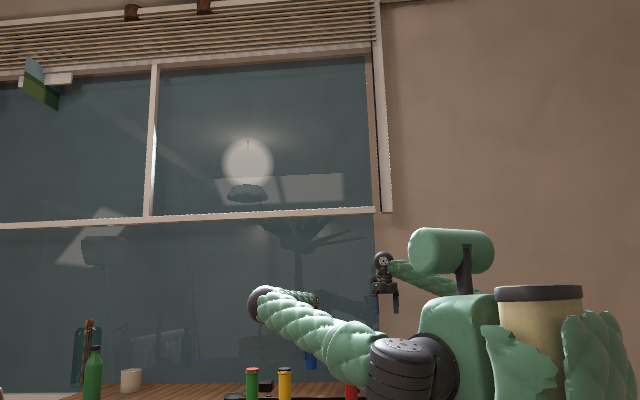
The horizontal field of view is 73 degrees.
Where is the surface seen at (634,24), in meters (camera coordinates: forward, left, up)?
(2.470, -1.797, 1.003)

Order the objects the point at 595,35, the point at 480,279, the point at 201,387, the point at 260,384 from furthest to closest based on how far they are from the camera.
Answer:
the point at 595,35 > the point at 480,279 > the point at 201,387 > the point at 260,384

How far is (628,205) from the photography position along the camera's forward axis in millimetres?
2268

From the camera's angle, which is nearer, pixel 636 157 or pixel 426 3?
pixel 636 157

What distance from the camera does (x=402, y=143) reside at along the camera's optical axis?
8.063 feet

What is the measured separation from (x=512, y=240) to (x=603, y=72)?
110.3cm

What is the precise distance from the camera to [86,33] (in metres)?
2.820

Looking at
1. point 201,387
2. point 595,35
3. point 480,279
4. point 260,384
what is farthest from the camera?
point 595,35

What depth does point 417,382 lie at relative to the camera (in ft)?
2.724

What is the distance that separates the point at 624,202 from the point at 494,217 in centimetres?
67.0

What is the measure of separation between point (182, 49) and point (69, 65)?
0.705 m

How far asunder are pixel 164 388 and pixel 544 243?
205.0 centimetres

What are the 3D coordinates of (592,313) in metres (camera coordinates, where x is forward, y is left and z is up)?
(0.843, -0.532, -0.221)

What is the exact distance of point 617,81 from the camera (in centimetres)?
241.1

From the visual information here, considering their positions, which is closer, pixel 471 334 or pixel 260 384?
pixel 471 334

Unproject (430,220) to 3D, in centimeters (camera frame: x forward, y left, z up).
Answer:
(235.2, -60.1, -11.2)

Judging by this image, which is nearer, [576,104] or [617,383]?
[617,383]

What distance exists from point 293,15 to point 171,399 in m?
2.227

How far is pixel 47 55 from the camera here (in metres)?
2.601

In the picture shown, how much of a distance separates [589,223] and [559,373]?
5.776ft

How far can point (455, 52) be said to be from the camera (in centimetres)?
254.1

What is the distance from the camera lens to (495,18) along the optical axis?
2.561 m

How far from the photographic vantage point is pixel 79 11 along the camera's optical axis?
264.2cm
